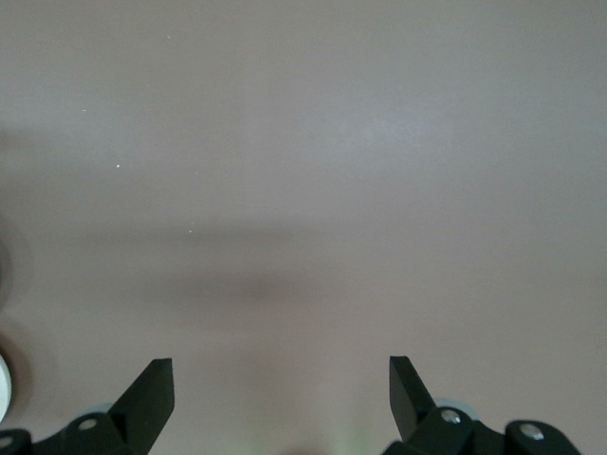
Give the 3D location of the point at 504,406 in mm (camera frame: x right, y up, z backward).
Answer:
(351, -314, -643)

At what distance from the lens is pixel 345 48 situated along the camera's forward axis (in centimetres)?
56.2

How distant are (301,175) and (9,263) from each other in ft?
1.75

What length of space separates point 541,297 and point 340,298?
33.6cm

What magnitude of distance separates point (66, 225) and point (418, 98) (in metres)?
0.62

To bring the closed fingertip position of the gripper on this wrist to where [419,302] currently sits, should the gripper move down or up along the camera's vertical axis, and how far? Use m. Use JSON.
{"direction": "down", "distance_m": 0.065}

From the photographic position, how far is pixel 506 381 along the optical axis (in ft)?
2.09

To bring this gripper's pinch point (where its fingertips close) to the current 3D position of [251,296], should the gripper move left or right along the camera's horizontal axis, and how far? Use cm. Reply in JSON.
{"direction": "left", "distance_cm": 8.2}

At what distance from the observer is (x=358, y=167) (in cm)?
58.9

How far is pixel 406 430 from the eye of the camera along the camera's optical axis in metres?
0.12

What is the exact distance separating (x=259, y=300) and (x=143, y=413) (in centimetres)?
51.2

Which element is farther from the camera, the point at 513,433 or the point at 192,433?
the point at 192,433

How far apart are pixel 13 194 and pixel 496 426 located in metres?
0.93

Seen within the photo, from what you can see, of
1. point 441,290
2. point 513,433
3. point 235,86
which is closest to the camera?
point 513,433

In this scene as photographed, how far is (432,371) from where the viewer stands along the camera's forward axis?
0.64 m

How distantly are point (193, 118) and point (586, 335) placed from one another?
0.75m

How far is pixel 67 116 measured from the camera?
59.2 cm

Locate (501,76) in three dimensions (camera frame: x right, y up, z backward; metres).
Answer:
(0.301, 0.235, -0.560)

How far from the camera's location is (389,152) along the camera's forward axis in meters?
0.58

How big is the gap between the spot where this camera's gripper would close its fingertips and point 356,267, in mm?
461

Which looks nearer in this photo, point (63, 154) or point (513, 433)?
point (513, 433)

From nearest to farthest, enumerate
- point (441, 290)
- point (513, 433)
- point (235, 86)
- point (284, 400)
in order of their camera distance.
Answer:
point (513, 433)
point (235, 86)
point (441, 290)
point (284, 400)

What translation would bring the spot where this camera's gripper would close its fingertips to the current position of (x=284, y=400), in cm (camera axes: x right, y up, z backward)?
(-2.8, -24.9, -49.3)

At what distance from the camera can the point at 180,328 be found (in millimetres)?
642

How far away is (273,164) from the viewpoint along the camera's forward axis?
59.3 cm

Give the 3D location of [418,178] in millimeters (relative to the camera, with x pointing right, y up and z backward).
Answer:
(181, 81, -588)

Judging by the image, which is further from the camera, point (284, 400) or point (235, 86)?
point (284, 400)
